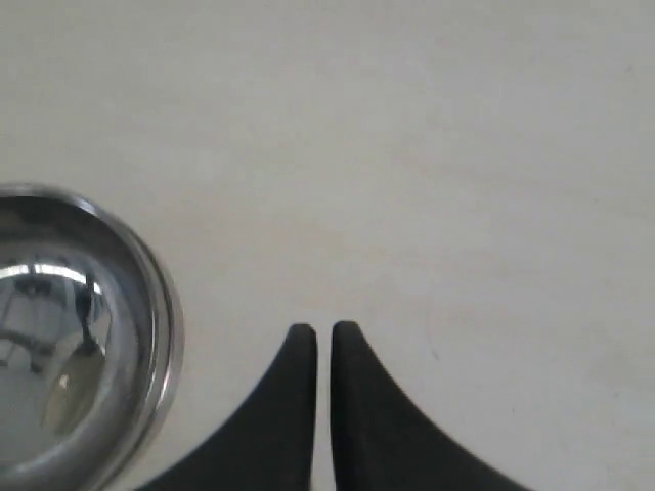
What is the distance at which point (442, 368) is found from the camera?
0.280 metres

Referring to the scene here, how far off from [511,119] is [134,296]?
24.7cm

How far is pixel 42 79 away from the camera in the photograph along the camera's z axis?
0.342m

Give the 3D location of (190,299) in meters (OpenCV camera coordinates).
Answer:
(-0.080, 0.043, 0.297)

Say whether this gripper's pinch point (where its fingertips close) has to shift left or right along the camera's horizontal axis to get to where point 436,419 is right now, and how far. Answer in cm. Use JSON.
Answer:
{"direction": "right", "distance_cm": 6.0}

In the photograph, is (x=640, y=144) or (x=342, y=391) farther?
(x=640, y=144)

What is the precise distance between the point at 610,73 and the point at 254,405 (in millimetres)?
342

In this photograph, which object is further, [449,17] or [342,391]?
[449,17]

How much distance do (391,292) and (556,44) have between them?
20.1cm

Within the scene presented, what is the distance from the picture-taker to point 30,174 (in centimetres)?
32.2

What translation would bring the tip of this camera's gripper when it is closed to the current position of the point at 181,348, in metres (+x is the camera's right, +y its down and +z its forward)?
(-0.069, 0.027, 0.125)

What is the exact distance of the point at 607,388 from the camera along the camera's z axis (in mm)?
274

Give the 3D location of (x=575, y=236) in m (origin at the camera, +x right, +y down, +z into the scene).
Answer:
(0.147, 0.006, 0.300)

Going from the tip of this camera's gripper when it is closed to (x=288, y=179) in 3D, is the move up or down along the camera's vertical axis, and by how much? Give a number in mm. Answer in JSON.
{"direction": "up", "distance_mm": 61}

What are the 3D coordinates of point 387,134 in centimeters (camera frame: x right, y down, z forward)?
(3.9, -5.9, 32.3)

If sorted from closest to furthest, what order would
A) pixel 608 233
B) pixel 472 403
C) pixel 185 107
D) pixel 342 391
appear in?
pixel 342 391
pixel 472 403
pixel 608 233
pixel 185 107

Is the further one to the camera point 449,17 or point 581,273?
point 449,17

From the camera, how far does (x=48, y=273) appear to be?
0.244 meters

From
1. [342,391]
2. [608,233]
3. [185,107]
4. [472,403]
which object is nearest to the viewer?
[342,391]

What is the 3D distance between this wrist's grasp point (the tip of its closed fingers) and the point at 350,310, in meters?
0.173

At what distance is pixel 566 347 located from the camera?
28.2 cm

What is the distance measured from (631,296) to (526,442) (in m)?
0.103

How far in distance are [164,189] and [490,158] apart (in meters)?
0.205

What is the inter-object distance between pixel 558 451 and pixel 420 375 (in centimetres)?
7.9

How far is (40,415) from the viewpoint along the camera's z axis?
228 millimetres

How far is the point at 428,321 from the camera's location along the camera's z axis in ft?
0.945

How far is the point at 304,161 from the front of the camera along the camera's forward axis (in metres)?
0.320
